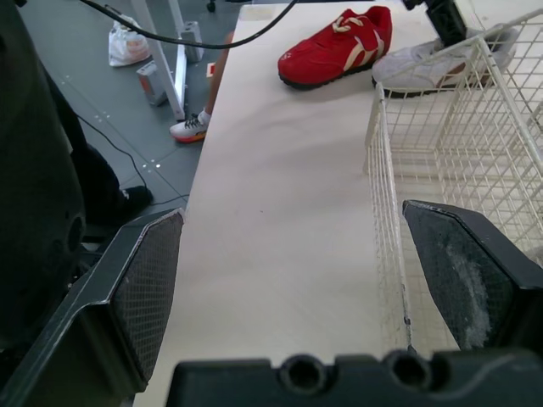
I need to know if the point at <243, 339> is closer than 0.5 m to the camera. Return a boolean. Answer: true
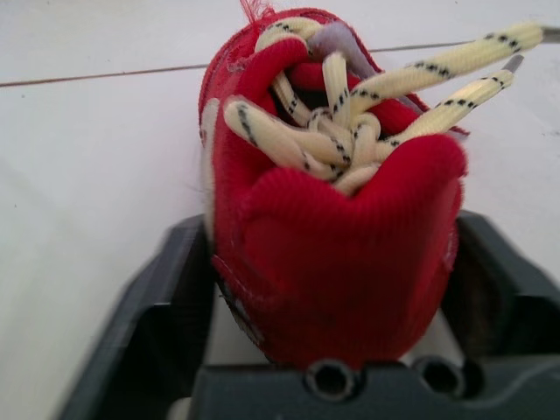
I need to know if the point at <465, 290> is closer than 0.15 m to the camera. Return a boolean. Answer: true
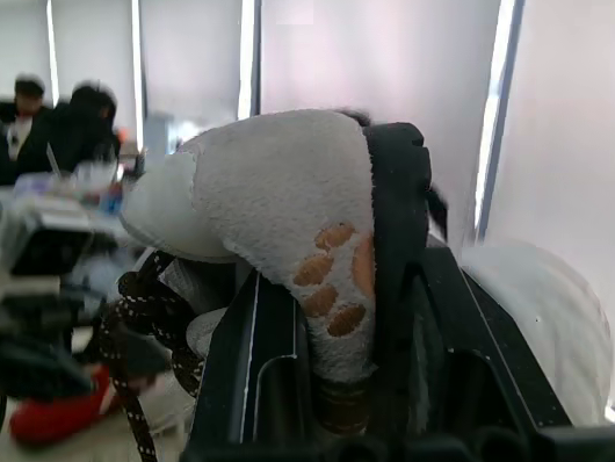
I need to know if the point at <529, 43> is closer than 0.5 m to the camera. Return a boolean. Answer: false
